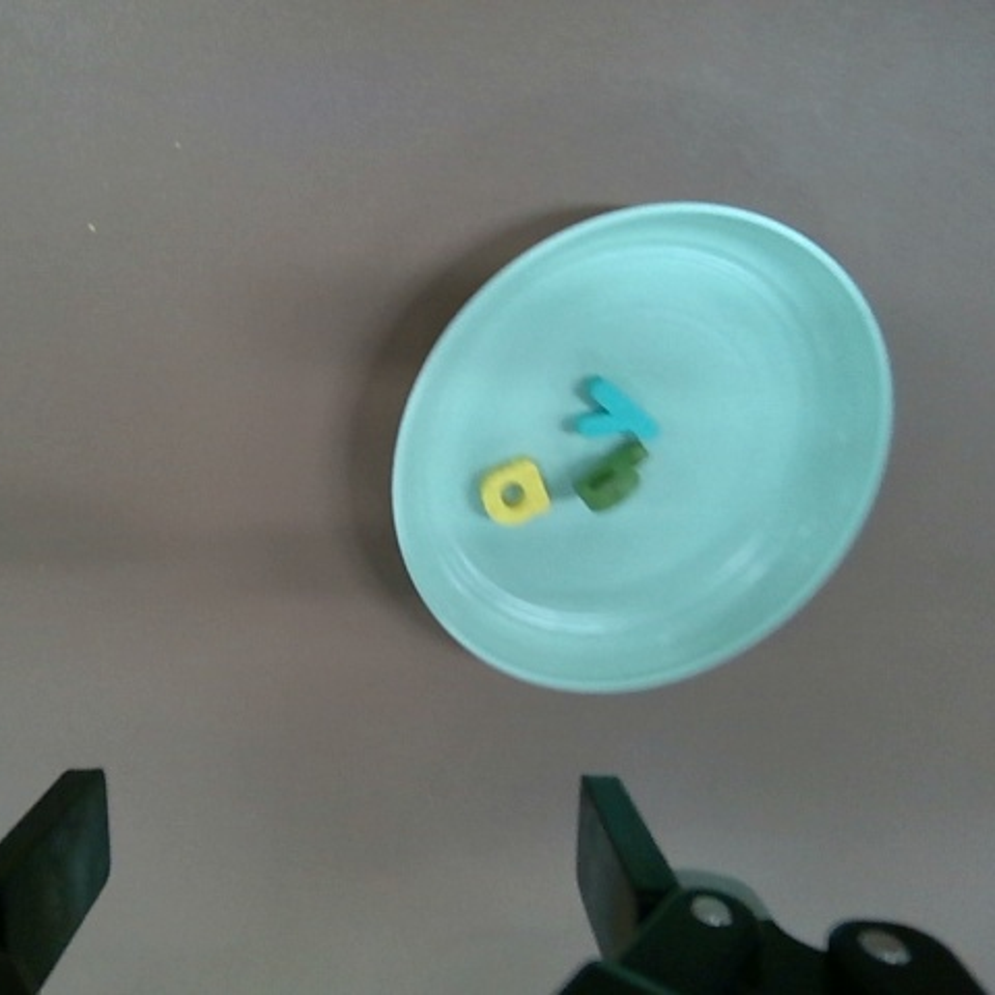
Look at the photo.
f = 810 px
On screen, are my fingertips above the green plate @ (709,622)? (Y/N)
N.

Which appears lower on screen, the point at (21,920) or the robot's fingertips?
The point at (21,920) is lower in the image.

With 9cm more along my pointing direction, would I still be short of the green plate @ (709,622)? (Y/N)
Y

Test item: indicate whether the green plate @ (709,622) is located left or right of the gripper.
Right for the green plate @ (709,622).

